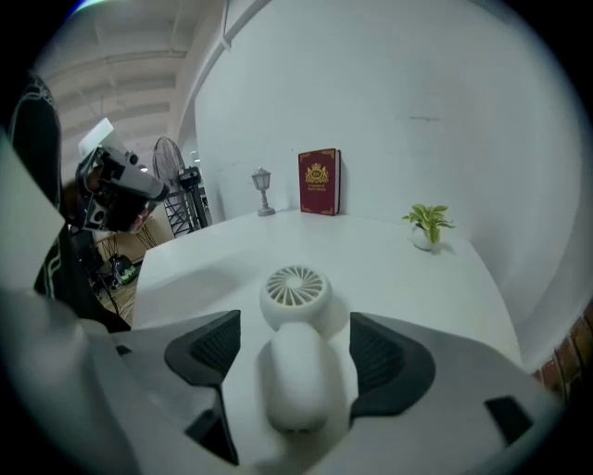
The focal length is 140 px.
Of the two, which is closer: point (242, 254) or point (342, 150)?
point (242, 254)

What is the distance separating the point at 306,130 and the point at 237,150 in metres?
0.553

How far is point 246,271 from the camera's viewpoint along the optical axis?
0.221 meters

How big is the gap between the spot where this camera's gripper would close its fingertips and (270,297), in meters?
0.017

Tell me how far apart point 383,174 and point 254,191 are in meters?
0.685

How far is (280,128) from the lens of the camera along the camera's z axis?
0.515 metres

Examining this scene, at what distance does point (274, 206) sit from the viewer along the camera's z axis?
0.721 metres

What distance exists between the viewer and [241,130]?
26.93 inches

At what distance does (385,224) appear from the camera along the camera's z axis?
371 millimetres

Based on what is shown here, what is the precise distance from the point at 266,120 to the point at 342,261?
2.370 ft

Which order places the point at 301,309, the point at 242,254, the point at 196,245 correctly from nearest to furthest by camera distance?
the point at 301,309
the point at 242,254
the point at 196,245

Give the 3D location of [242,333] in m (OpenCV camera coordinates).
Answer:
(-0.055, 0.094, 0.120)

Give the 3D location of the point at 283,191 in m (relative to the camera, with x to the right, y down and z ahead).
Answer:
(-0.064, -0.232, 0.644)

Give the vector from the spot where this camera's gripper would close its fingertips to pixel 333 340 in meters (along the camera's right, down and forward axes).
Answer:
(0.041, 0.039, 0.005)

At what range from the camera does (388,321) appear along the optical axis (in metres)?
0.067

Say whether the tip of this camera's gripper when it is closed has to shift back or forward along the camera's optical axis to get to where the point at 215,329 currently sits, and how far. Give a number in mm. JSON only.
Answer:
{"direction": "back", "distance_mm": 51}

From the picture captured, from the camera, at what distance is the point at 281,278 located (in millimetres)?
137

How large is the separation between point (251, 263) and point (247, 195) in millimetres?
740

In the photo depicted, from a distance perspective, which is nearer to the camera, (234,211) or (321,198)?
(321,198)

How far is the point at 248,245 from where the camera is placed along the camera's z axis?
0.314 meters

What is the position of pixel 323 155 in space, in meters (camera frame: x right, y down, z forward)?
(0.089, -0.277, 0.412)

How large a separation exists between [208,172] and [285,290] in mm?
1611

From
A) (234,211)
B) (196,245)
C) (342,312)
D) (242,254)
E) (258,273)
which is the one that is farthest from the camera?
(234,211)

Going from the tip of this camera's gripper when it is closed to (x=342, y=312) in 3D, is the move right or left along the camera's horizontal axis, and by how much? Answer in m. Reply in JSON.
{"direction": "right", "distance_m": 0.057}

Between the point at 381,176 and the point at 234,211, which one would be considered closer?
the point at 381,176

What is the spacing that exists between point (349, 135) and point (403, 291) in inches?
17.72

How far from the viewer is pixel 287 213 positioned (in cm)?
54.6
